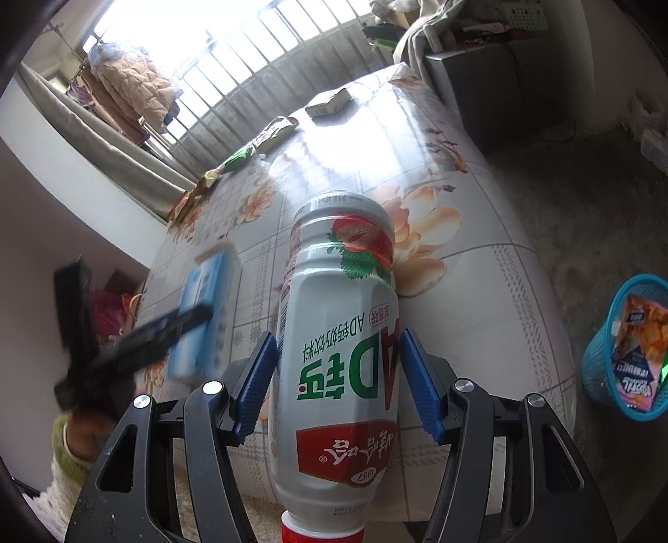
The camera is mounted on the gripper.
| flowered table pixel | x=459, y=293 |
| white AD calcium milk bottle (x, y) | x=338, y=334 |
